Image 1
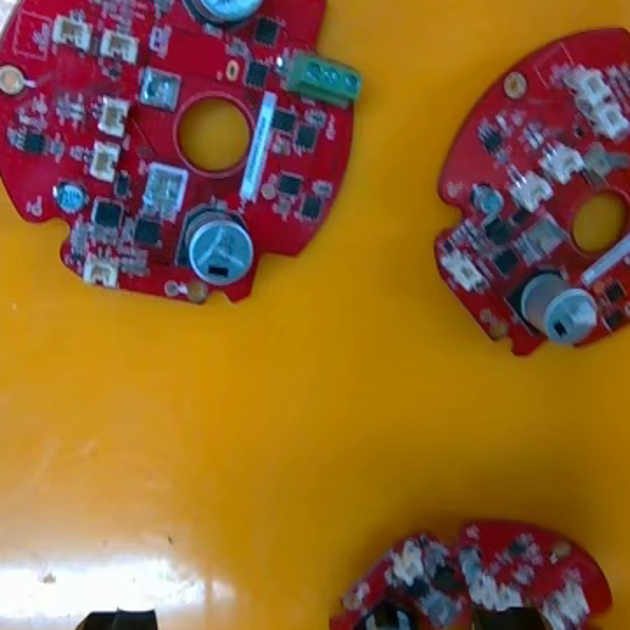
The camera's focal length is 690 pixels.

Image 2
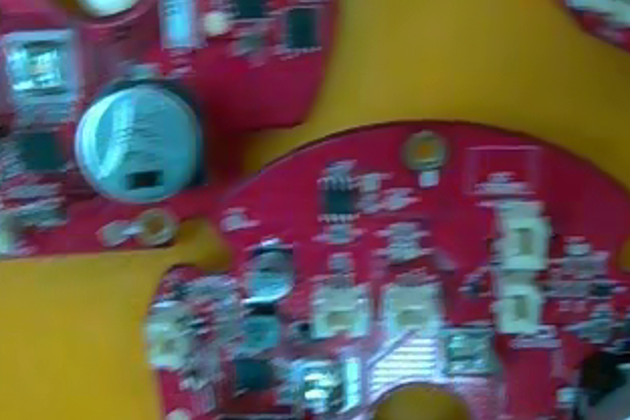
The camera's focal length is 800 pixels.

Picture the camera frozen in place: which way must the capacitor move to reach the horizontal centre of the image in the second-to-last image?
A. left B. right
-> A. left
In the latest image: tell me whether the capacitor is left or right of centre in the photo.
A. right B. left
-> B. left
